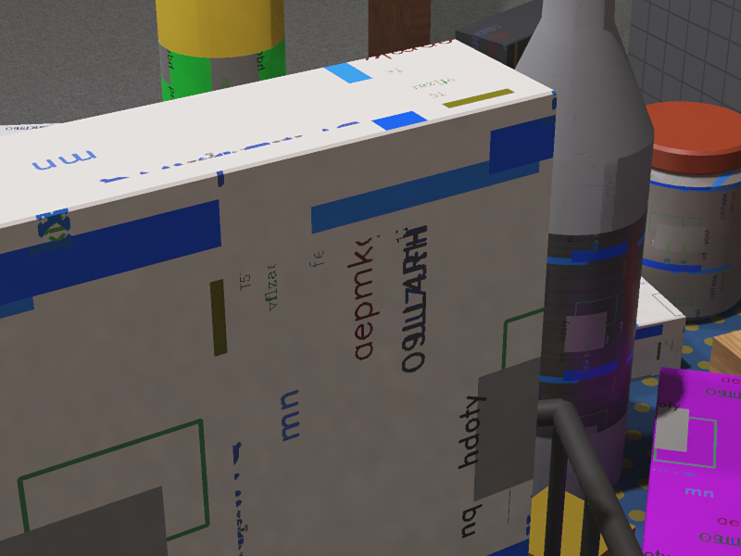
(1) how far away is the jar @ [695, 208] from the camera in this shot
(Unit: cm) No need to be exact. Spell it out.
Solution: Eighty-five centimetres.
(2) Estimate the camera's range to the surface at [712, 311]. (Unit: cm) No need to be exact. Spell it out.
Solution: Eighty-nine centimetres.
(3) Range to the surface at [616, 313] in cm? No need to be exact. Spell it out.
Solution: Sixty-nine centimetres.
